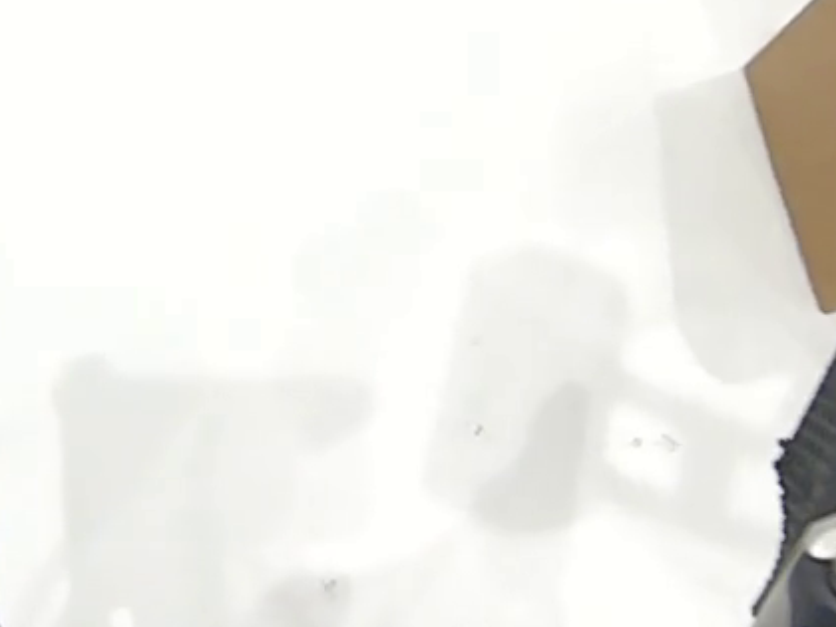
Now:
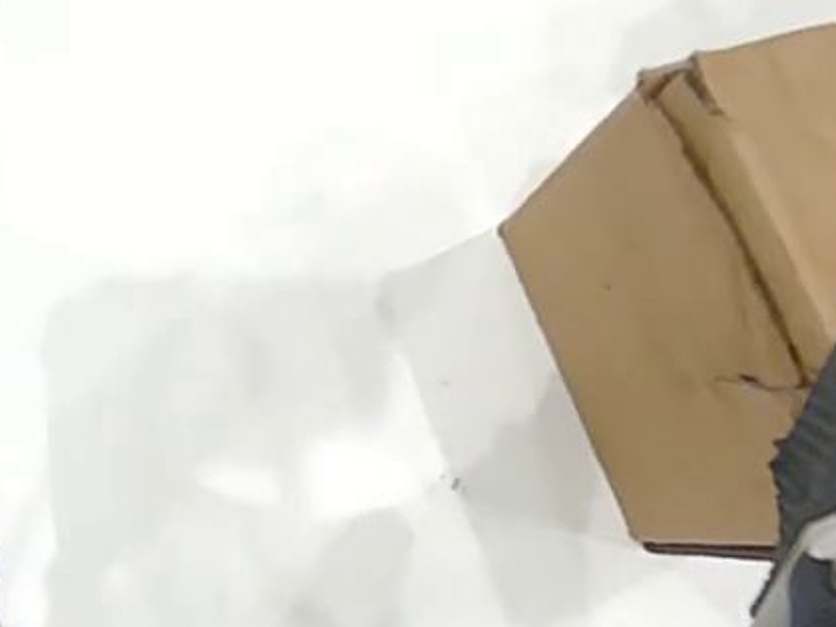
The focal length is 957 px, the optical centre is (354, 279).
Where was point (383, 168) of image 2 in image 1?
[434, 153]
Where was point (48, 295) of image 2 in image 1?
[133, 231]
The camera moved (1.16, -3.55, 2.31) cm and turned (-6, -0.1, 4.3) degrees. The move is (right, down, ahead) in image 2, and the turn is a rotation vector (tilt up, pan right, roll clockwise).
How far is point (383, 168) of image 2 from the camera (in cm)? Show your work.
Match in image 1: (434, 153)
Lens distortion: small
Without the rotation = (434, 153) rotated by (6, 0.1, -4.3) degrees = (424, 43)
Shift in y = 43 − 168 = -125 px
Pixels from centre = 43 − 279 = -236 px
Depth = (focal length × move down − pixels from centre × move ahead) ÷ shift = (957 × (-3.55) − (-236) × 2.31) ÷ (-125) = (-3397.35 − (-545.16)) ÷ (-125) = -2852.19 ÷ (-125) = 22.8 cm
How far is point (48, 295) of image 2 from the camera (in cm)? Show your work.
Match in image 1: (133, 231)
Lens distortion: small
Without the rotation = (133, 231) rotated by (6, 0.1, -4.3) degrees = (126, 147)
Shift in y = 147 − 295 = -148 px
Pixels from centre = 147 − 279 = -132 px
Depth = (focal length × move down − pixels from centre × move ahead) ÷ shift = (957 × (-3.55) − (-132) × 2.31) ÷ (-148) = (-3397.35 − (-304.92)) ÷ (-148) = -3092.43 ÷ (-148) = 20.9 cm
